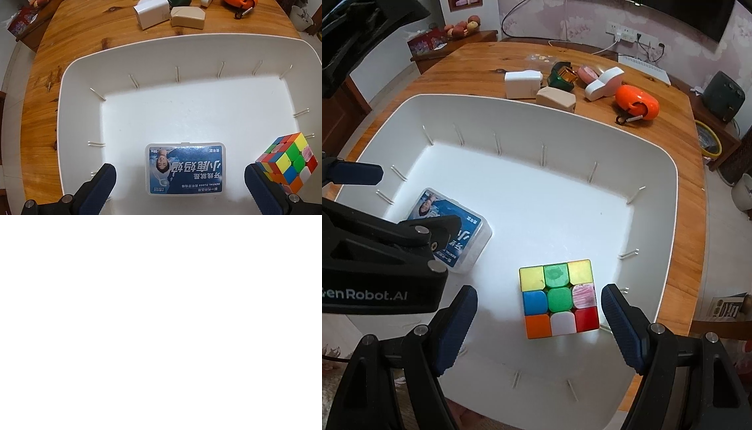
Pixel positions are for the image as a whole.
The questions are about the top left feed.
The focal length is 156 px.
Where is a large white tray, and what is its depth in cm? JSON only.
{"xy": [82, 93], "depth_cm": 16.0}
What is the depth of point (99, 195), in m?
0.08
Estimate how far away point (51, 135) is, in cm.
20.1
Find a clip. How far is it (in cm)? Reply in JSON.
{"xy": [245, 13], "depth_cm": 22.8}
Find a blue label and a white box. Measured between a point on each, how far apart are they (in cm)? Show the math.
Blue label: at (185, 168), depth ≈ 15.7 cm
White box: at (152, 12), depth ≈ 20.5 cm
Difference in the image plane ≈ 23.1 cm
Depth difference = 20.5 - 15.7 = 4.8 cm
Straight-line distance = √(difference in the image plane² + depth difference²) = √(23.1² + 4.8²) = 23.6 cm
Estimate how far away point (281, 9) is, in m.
0.26
